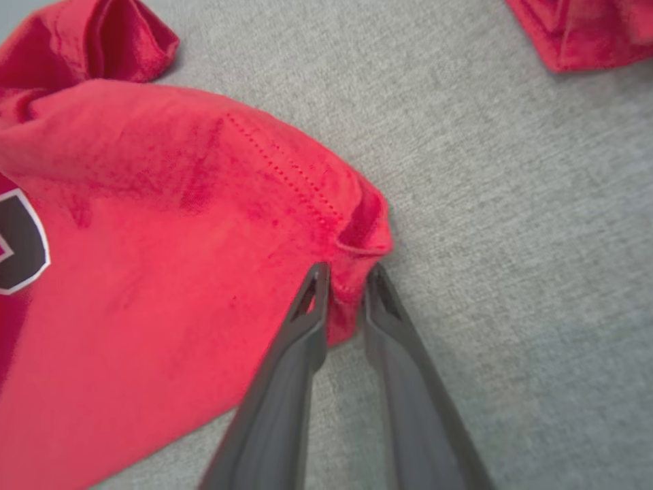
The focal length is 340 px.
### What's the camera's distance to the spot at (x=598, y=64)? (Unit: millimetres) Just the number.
80

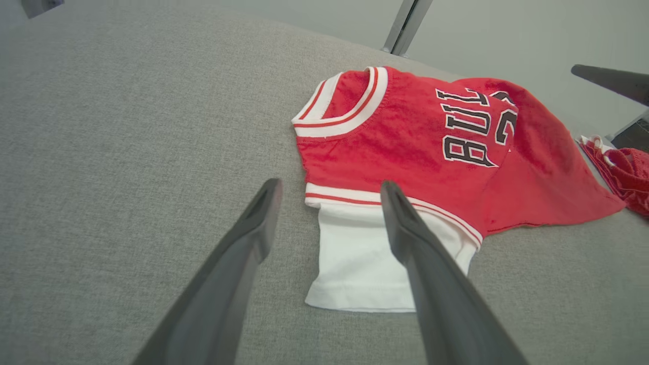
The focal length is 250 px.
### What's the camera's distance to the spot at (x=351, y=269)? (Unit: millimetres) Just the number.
178

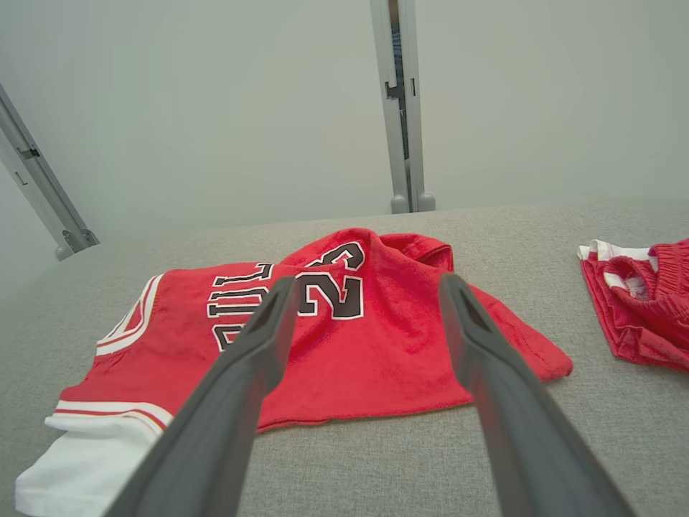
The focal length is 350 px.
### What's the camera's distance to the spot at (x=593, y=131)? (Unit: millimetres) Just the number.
716

